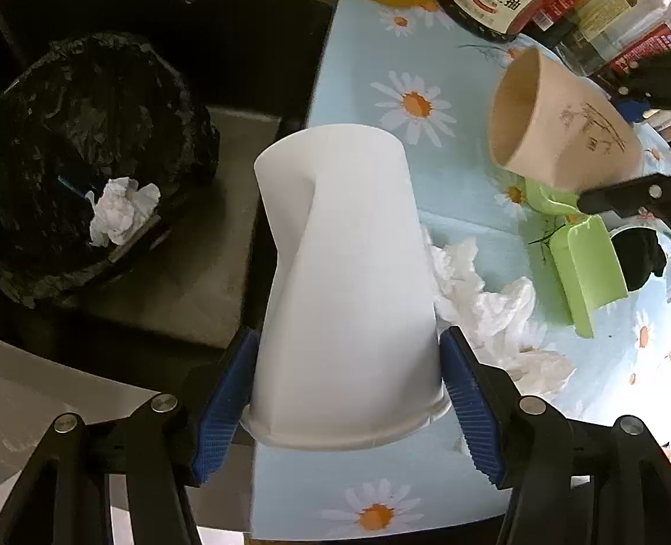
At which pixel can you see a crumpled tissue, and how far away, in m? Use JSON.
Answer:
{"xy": [121, 210], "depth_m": 0.300}

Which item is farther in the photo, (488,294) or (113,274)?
(113,274)

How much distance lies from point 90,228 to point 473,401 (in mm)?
361

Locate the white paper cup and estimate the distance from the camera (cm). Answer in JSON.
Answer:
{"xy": [344, 273], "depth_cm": 10.0}

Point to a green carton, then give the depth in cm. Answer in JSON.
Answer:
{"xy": [583, 262], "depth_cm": 23.6}

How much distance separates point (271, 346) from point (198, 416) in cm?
3.1

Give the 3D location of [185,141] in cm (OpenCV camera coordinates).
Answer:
(-11.3, -9.6, 24.1)

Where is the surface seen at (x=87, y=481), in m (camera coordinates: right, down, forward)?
(-0.056, 0.048, 0.057)

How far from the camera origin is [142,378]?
1.048 ft

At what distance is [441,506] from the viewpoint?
20.4cm

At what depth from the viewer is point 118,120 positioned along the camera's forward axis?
0.321 metres

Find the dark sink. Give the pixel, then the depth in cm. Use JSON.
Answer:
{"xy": [209, 47], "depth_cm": 28.5}

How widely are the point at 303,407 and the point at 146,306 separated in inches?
12.00

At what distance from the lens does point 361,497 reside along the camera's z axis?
7.55 inches

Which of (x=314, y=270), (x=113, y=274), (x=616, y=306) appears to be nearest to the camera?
(x=314, y=270)

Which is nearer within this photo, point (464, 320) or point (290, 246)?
point (290, 246)

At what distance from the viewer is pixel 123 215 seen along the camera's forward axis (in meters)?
0.301

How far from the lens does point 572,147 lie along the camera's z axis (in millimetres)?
141

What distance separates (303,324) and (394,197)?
0.048 m

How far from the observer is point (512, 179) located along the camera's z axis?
252 millimetres

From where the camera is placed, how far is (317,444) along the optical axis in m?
0.093

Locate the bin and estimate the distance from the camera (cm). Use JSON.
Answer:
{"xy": [75, 167], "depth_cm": 31.3}
